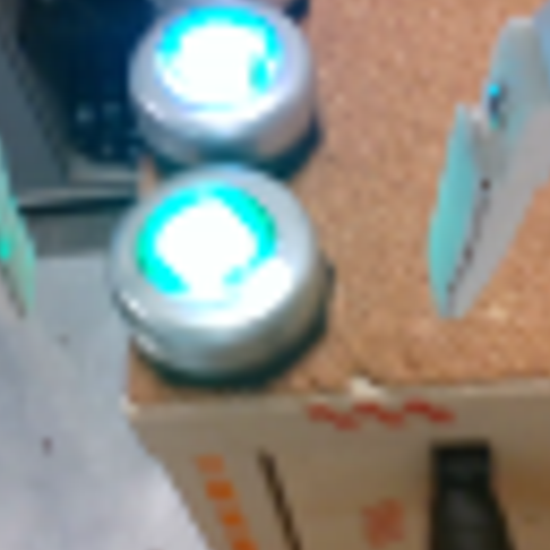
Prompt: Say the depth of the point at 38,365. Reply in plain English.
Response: The picture puts the point at 38,365 at a depth of 82 cm.

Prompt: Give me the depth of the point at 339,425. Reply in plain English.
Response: Along the camera's viewing axis, the point at 339,425 is 30 cm out.

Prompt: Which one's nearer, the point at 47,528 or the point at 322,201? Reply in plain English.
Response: Measured from the camera, the closer of the point at 47,528 and the point at 322,201 is the point at 322,201.

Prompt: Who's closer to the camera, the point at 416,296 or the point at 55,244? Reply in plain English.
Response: The point at 416,296 and the point at 55,244 differ in depth, and the closer of them is the point at 416,296.

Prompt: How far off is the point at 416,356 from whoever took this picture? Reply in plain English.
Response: The estimated depth of the point at 416,356 from the camera is 29 cm.

